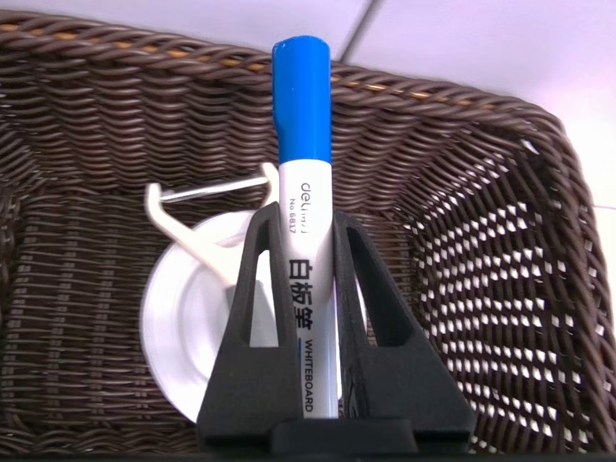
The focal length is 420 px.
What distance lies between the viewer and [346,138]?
208mm

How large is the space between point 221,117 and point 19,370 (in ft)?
0.53

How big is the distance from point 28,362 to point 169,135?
0.447 feet

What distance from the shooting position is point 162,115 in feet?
0.60

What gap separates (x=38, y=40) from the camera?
0.486ft

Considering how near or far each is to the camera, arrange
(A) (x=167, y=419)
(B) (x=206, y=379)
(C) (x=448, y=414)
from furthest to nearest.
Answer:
1. (A) (x=167, y=419)
2. (B) (x=206, y=379)
3. (C) (x=448, y=414)

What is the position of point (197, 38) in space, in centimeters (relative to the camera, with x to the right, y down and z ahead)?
(-4.7, -8.1, 17.0)

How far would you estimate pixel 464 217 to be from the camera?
0.768 ft

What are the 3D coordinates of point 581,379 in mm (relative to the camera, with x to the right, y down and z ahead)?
(111, 61, 178)

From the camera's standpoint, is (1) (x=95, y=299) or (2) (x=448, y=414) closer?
(2) (x=448, y=414)

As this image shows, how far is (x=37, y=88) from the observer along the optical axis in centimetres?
16.5

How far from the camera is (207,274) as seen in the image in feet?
0.64

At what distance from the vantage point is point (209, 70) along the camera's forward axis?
16.5 cm

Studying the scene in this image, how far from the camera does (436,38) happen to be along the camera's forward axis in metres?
0.17

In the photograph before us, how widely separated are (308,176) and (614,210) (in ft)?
1.06

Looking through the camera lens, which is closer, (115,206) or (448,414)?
(448,414)

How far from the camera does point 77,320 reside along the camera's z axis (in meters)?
0.21

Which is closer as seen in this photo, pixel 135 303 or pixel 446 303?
pixel 135 303

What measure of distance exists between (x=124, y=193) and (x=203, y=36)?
11.0 centimetres

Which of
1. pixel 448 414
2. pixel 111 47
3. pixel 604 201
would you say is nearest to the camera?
pixel 448 414

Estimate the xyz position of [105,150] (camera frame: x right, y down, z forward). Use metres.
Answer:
(-0.104, -0.041, 0.204)

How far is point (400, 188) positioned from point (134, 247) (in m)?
0.16

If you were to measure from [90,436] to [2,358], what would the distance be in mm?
61
